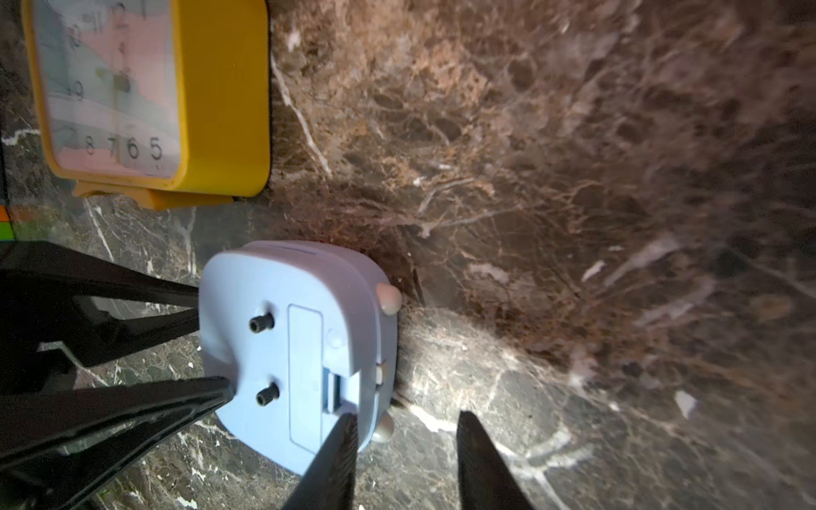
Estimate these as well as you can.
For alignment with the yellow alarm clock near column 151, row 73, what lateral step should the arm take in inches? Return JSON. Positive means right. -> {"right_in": -5.0}
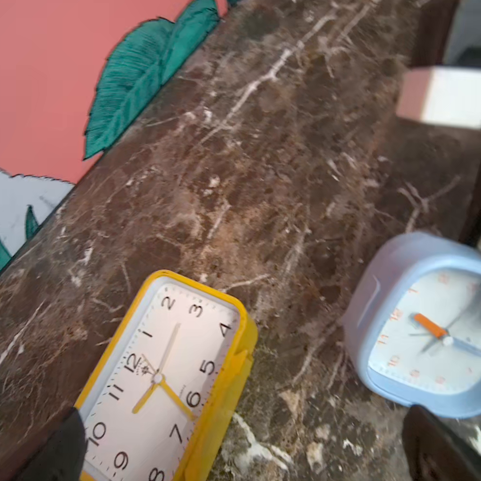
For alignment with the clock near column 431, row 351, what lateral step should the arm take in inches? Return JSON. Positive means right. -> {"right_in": 4.3}
